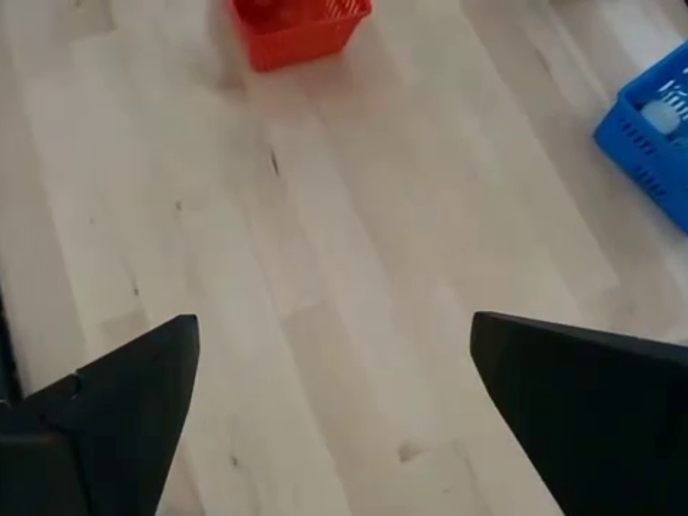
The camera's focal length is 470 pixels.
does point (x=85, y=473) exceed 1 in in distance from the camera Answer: Yes.
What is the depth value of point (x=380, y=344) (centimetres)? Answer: 36.4 cm.
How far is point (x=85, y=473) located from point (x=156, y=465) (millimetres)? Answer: 24 mm.
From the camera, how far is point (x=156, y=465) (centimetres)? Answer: 8.0 cm.
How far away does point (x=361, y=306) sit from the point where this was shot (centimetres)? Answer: 37.0 cm.
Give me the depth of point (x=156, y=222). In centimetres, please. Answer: 36.0 cm.
